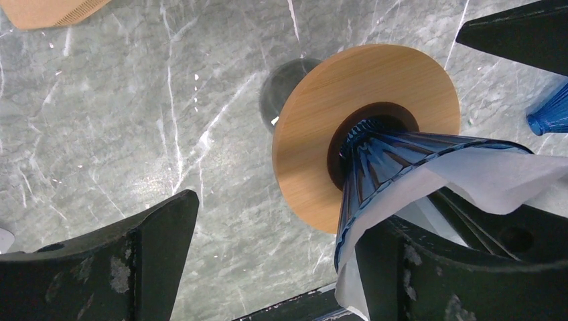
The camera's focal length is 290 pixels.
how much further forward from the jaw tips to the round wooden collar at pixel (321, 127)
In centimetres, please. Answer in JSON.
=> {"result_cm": 3.4}
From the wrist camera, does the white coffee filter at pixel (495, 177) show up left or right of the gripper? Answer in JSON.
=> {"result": "right"}
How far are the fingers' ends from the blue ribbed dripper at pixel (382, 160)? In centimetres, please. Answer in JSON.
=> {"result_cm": 5.7}
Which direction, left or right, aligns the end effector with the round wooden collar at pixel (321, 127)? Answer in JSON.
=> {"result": "right"}
